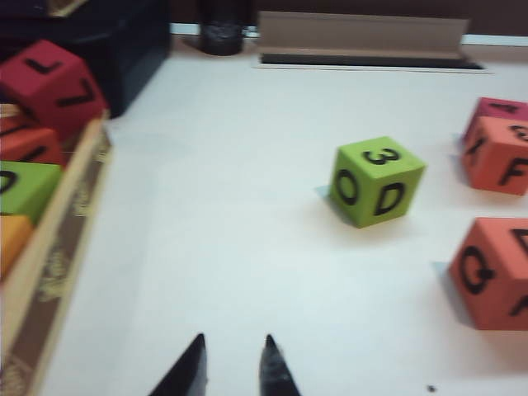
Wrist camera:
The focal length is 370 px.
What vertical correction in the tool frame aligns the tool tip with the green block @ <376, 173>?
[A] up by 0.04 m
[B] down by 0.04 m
B
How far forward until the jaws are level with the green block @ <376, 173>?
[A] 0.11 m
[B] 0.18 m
B
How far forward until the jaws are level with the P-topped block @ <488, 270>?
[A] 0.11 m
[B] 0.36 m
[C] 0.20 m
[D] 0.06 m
A
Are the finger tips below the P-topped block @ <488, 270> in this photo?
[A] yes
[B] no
A
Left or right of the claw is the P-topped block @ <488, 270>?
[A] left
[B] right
B
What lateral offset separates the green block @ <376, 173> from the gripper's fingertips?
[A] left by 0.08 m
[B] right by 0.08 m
B
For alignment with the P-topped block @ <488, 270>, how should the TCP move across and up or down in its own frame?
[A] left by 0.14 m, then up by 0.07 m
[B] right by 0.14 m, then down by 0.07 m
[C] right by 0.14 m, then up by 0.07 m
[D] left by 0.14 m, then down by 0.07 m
B
